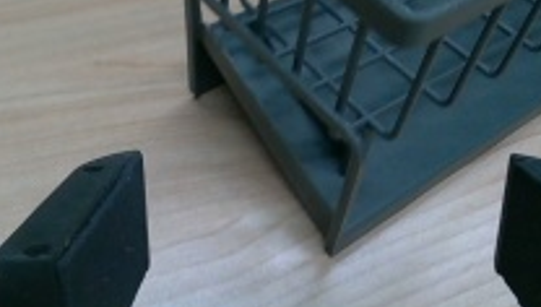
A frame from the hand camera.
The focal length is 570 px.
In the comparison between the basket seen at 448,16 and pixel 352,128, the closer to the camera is the basket seen at 448,16.
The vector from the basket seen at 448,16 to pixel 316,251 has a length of 10 cm.
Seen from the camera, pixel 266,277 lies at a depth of 20 cm.
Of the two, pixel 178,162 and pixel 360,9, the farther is pixel 178,162.
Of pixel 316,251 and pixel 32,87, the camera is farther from pixel 32,87.
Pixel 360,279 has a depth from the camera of 20 cm.
